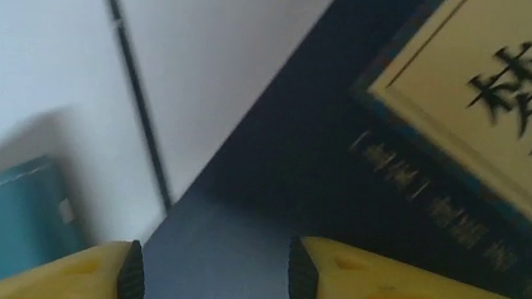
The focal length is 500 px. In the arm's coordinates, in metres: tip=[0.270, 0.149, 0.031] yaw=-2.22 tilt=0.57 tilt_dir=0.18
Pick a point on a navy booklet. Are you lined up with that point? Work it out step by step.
Navy booklet: pixel (432, 131)
Going straight down, the gripper lands at: (240, 242)
Error right in the image ~ 0.035 m
Error up in the image ~ 0.024 m
Image right, in the arm's axes = (cos(yaw), sin(yaw)) = (cos(-2.22), sin(-2.22)) = (-0.605, -0.797)
Image up, in the arm's axes = (-sin(yaw), cos(yaw)) = (0.797, -0.605)
Move = error right * image right + error up * image up = 0.035 * (-0.605, -0.797) + 0.024 * (0.797, -0.605) = (-0.002, -0.042) m
New position = tip + move = (0.270, 0.149) + (-0.002, -0.042) = (0.268, 0.107) m
Distance to move = sqrt((-0.002)**2 + (-0.042)**2) = 0.042 m
Lined up (within 0.02 m)? 0.042 >= 0.02, so no
